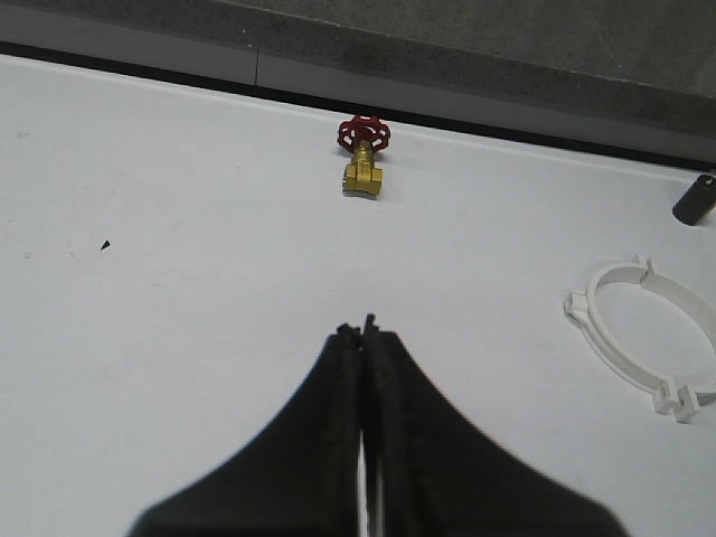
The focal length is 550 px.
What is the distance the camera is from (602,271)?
1.572 feet

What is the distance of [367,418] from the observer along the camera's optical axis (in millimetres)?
111

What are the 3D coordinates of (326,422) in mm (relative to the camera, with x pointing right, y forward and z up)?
(-5, 83, -27)

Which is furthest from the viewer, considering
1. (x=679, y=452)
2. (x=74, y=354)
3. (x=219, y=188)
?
(x=219, y=188)

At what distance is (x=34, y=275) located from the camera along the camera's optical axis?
386 millimetres

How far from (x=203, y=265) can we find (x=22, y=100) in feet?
0.828

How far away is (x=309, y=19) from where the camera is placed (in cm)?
51.8

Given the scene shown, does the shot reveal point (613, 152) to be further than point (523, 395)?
Yes

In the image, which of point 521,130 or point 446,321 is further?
point 521,130

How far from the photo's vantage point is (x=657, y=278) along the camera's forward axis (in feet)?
1.621

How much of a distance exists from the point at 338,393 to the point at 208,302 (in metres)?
0.324

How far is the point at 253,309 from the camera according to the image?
40.4 centimetres

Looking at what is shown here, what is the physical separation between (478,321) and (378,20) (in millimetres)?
308

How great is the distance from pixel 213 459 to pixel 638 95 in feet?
1.730

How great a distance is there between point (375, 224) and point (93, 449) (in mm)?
275

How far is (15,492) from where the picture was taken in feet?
0.971

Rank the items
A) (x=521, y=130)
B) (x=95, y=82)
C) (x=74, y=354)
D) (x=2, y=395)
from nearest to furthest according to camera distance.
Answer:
(x=2, y=395)
(x=74, y=354)
(x=95, y=82)
(x=521, y=130)

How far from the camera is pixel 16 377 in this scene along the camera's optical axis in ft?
1.106

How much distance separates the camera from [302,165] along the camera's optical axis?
522 millimetres

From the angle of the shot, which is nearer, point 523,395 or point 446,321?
point 523,395

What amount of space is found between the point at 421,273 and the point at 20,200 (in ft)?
1.051

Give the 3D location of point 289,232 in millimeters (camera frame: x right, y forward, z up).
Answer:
(-59, 463, 10)

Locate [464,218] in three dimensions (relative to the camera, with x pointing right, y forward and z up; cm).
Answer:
(10.0, 51.7, 2.3)
